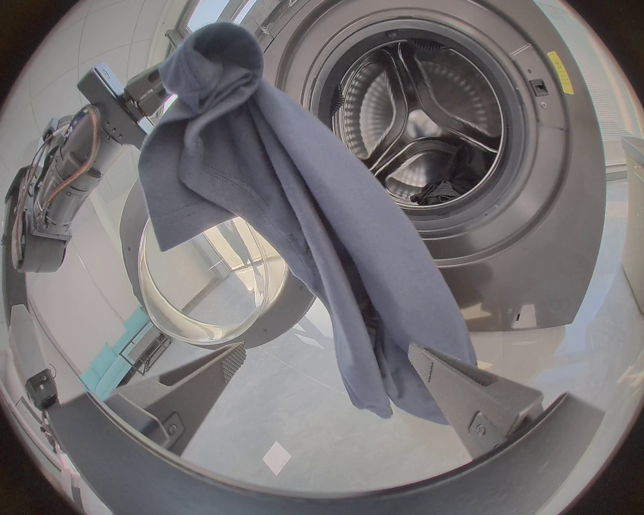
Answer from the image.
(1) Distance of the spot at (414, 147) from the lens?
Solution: It's 40.1 cm away.
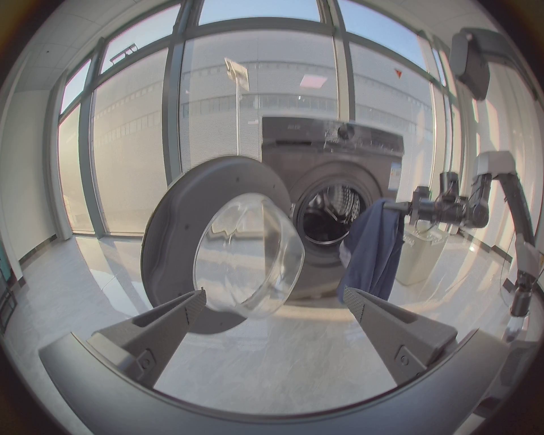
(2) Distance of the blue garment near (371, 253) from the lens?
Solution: It's 37.3 cm away.
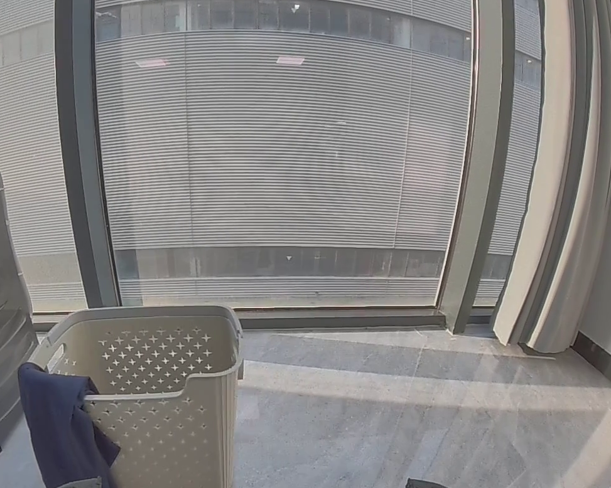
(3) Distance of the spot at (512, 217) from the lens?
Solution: It's 137.4 cm away.
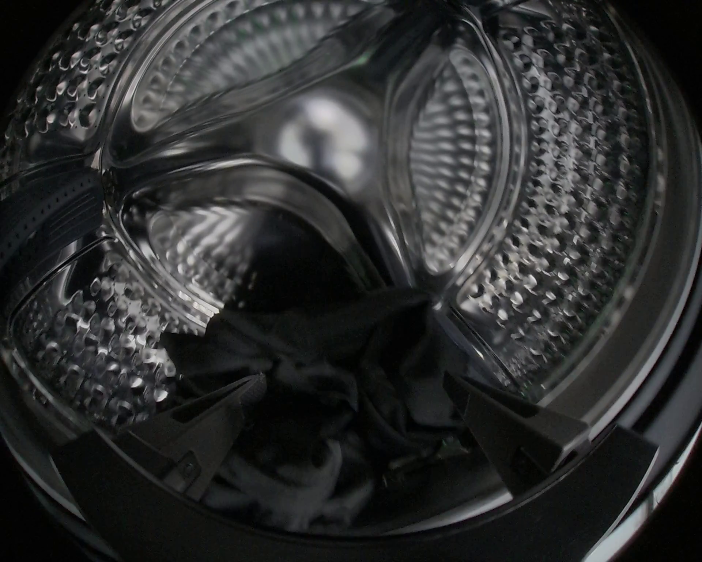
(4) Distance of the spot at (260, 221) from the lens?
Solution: It's 15.4 cm away.
